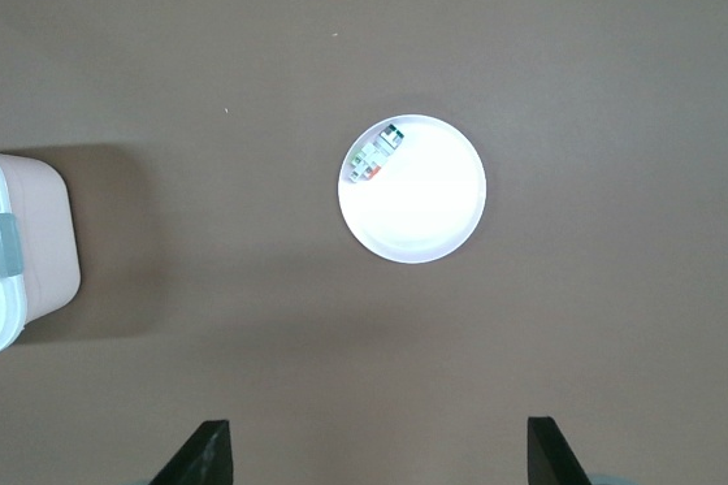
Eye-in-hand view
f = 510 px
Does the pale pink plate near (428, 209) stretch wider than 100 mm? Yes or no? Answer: Yes
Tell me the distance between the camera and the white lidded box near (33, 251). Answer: The depth is 559 mm.
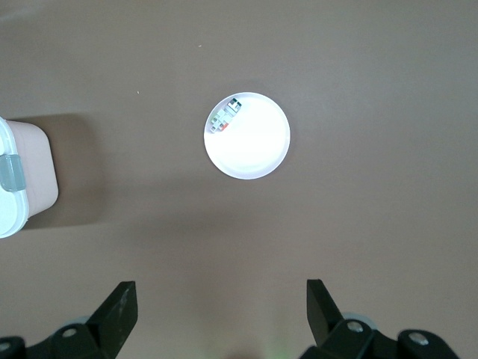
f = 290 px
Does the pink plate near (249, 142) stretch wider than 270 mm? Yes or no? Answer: No
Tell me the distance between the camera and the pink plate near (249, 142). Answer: The depth is 632 mm.
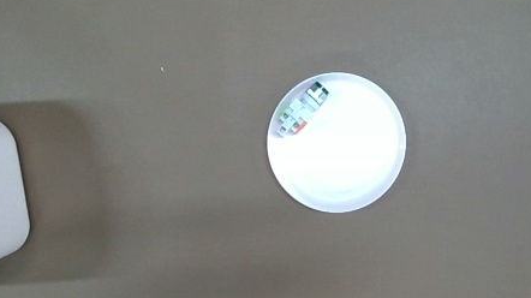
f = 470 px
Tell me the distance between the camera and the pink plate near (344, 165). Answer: The depth is 633 mm.
